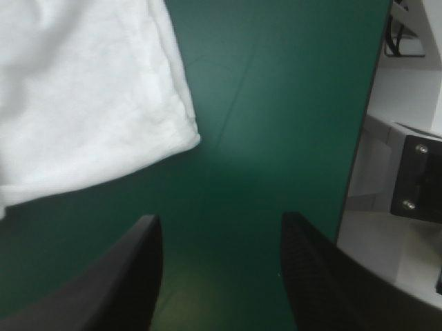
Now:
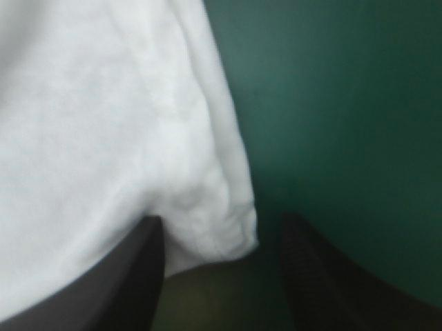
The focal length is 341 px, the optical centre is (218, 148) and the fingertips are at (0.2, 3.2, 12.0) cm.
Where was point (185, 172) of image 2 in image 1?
[158, 96]
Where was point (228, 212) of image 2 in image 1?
[185, 117]
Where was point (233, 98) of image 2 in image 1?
[182, 61]
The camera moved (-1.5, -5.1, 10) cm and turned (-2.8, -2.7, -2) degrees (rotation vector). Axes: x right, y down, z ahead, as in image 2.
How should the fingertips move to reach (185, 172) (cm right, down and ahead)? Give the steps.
Match in image 1: (158, 96)
Lens distortion: small
Without the rotation = (158, 96) rotated by (2.8, 2.7, 2) degrees = (176, 77)
Parallax in y = 77 - 172 = -95 px
Pixels from centre = 77 - 148 = -71 px
Depth = (focal length * move down - pixels from centre * move ahead) / parallax = (341 * (-5.1) - (-71) * 10) / (-95) = (-1739.1 - (-710)) / (-95) = -1029.1 / (-95) = 10.8 cm
Right of the camera = (x - centre x) * depth / focal length = (185 - 218) * 10.8 / 341 = -1.0 cm
Down from the camera = (y - centre y) * depth / focal length = (172 - 148) * 10.8 / 341 = 0.8 cm
From the fingertips = (right, down, depth) - fingertips = (-1.0, 0.8, 10.8) - (0.2, 3.2, 12.0) = (-1.2, -2.4, -1.2) cm
Between the fingers? no
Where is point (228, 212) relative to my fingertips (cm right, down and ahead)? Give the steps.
Match in image 1: (185, 117)
Lens distortion: small
Without the rotation = (185, 117) rotated by (2.8, 2.7, 2) degrees = (202, 99)
Parallax in y = 99 - 212 = -113 px
Pixels from centre = 99 - 148 = -49 px
Depth = (focal length * move down - pixels from centre * move ahead) / parallax = (341 * (-5.1) - (-49) * 10) / (-113) = (-1739.1 - (-490)) / (-113) = -1249.1 / (-113) = 11.1 cm
Right of the camera = (x - centre x) * depth / focal length = (228 - 218) * 11.1 / 341 = 0.3 cm
Down from the camera = (y - centre y) * depth / focal length = (212 - 148) * 11.1 / 341 = 2.1 cm
From the fingertips = (right, down, depth) - fingertips = (0.3, 2.1, 11.1) - (0.2, 3.2, 12.0) = (0.1, -1.1, -0.9) cm
Between the fingers? maybe
